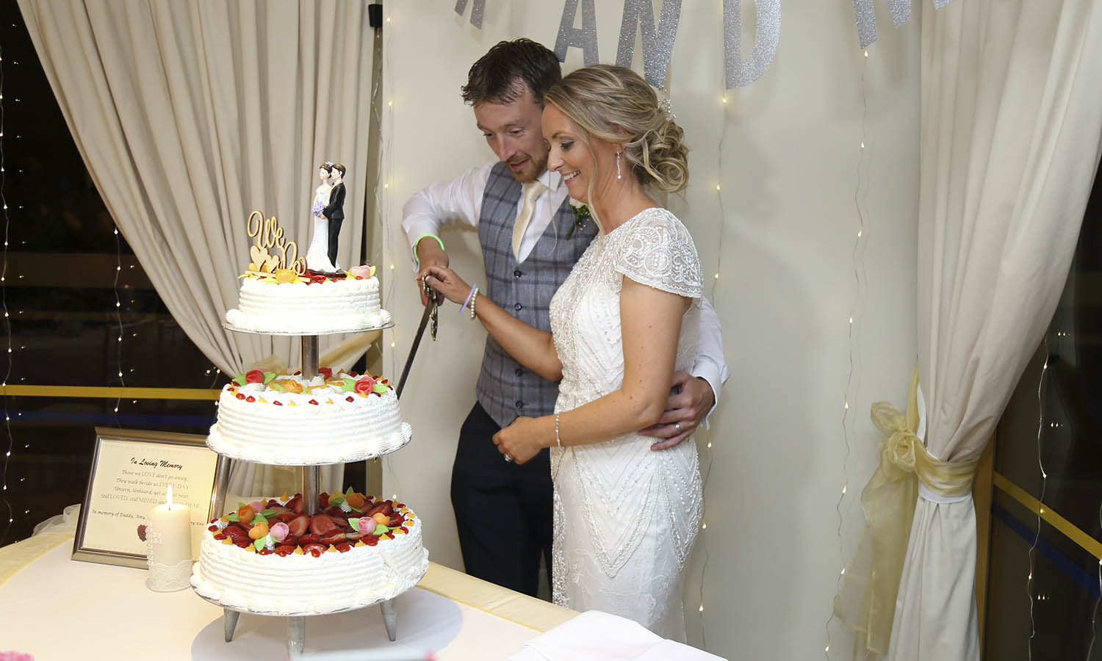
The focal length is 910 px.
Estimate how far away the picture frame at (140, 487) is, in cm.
192.0
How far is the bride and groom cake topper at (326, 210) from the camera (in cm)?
157.9
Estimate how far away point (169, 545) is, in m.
1.762
